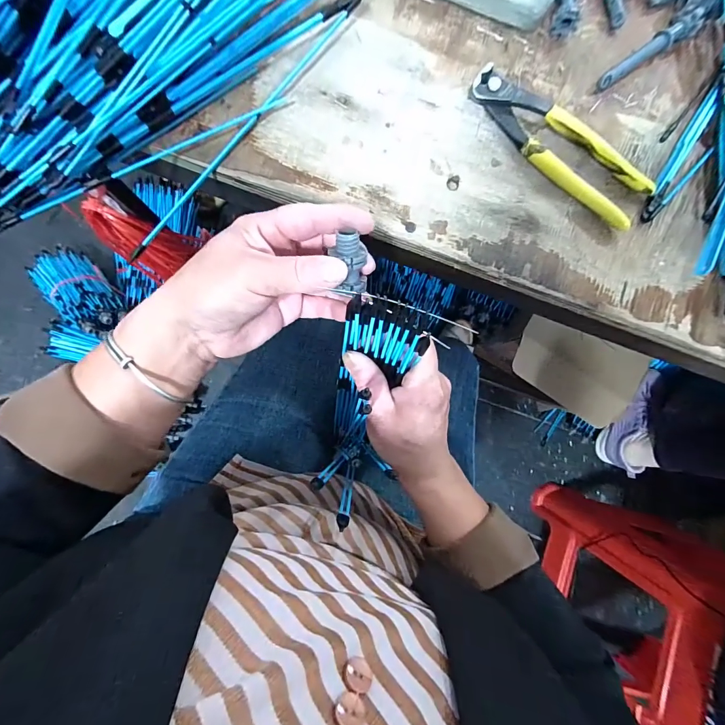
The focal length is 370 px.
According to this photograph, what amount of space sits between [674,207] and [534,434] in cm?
88.8

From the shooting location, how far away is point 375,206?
28.4 cm

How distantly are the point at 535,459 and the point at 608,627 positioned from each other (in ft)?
1.723

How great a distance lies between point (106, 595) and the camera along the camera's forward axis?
6.19 inches

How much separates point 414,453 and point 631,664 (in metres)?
1.283

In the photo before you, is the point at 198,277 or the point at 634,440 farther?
the point at 634,440

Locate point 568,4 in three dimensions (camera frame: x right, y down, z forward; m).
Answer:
(0.166, -0.289, 0.298)

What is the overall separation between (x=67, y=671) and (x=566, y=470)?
1227mm

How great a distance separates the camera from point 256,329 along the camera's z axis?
0.773 ft

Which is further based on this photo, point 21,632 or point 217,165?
point 217,165

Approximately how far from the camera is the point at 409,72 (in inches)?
11.66

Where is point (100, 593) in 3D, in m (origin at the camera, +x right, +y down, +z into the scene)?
(-0.112, 0.099, 0.158)

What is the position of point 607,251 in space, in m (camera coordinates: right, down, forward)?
(0.200, -0.091, 0.302)

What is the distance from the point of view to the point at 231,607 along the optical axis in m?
0.160

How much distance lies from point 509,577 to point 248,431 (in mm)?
264

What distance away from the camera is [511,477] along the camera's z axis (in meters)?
1.072

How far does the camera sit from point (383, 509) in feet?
1.200

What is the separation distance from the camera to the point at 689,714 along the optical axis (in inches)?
22.81

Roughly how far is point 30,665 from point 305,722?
0.097 metres

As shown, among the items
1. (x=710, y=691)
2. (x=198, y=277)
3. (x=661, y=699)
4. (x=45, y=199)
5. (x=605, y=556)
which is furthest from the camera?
(x=605, y=556)

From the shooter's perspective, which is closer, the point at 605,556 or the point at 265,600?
the point at 265,600

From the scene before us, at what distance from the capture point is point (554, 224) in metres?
0.296

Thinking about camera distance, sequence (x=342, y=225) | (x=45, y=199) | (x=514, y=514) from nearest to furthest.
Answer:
(x=342, y=225) < (x=45, y=199) < (x=514, y=514)
